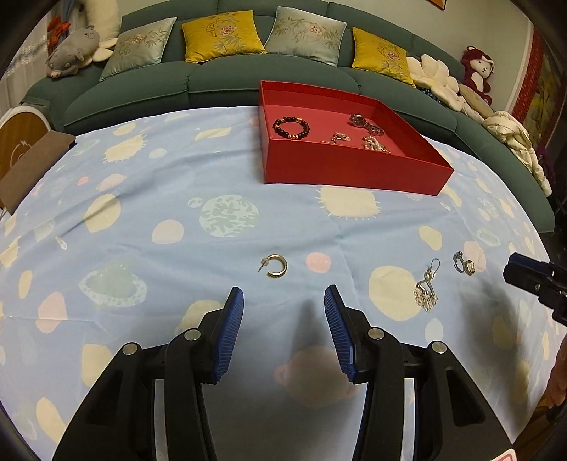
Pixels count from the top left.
Which is the more distant of the spot at pixel (134, 351) and the spot at pixel (392, 194)? Answer: spot at pixel (392, 194)
distance from camera to the spot at pixel (357, 240) in inches? Leave out the unit. Answer: 7.2
Identify the one closer to the camera: the spot at pixel (233, 189) or the spot at pixel (281, 412). Answer: spot at pixel (281, 412)
Checking: how far is the spot at pixel (355, 162) from my camera right now in inches? Leave out the unit. Answer: 7.8
How far is the spot at pixel (345, 337) from me, looking through this camera in inches? Leave out the unit. Answer: 3.1
